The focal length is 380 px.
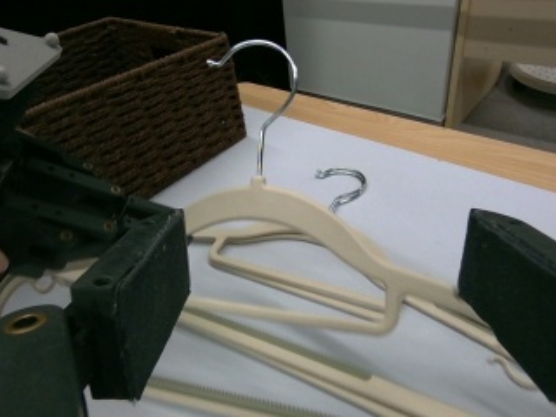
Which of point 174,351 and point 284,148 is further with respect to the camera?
point 284,148

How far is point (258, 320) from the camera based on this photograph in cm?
26.2

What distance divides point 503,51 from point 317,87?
2.356 feet

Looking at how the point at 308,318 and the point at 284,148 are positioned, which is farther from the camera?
the point at 284,148

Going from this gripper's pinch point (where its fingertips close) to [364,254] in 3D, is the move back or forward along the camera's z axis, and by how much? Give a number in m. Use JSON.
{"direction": "forward", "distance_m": 0.076}

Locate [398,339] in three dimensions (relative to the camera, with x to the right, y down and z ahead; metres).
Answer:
(0.076, 0.083, 0.236)

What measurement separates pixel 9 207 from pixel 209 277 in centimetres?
15.8

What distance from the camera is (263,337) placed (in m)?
0.251

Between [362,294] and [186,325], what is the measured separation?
12.5 cm

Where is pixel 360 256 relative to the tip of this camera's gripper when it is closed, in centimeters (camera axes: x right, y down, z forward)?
(2.9, 1.8, 7.6)

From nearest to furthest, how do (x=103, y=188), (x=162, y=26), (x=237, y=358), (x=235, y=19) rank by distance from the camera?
1. (x=103, y=188)
2. (x=237, y=358)
3. (x=162, y=26)
4. (x=235, y=19)

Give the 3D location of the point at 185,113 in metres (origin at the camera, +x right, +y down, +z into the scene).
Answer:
(-0.094, -0.096, 0.387)

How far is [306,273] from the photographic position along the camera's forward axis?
0.944ft

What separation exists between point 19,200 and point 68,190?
3.4cm

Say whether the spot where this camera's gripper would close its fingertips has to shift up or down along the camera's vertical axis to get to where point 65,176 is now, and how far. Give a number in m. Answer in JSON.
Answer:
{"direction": "up", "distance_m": 0.024}

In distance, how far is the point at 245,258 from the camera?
0.310m

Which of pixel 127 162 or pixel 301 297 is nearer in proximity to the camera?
pixel 301 297

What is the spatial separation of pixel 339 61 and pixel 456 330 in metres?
1.455

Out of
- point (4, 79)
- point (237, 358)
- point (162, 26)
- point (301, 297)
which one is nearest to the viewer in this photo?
point (4, 79)

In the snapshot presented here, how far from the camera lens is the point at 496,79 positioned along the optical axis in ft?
5.631

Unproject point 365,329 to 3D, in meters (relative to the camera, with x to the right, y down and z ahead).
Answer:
(0.057, 0.079, 0.244)

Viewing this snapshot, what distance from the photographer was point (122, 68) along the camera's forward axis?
576 mm

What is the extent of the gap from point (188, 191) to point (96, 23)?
0.314 m

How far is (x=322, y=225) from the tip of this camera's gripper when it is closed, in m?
0.081

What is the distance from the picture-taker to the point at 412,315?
24.7 centimetres

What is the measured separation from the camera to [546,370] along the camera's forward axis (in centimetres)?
7.3

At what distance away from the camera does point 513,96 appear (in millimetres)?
1653
